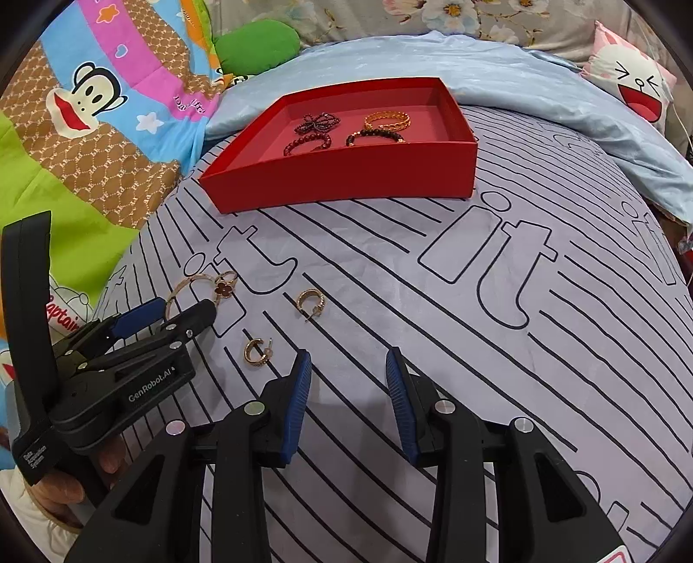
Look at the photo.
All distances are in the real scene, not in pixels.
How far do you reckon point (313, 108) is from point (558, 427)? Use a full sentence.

Between point (313, 108) and point (558, 427), the distance is 457 millimetres.

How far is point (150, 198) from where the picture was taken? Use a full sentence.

In this image, the depth of point (150, 198) is roughly 322 millimetres.

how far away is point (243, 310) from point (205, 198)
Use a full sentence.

Point (205, 198) and point (243, 310) sit about 192 millimetres from each other.

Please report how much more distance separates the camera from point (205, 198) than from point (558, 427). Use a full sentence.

Subtracting the depth of point (558, 427) from that of point (205, 198) gives 187 millimetres.

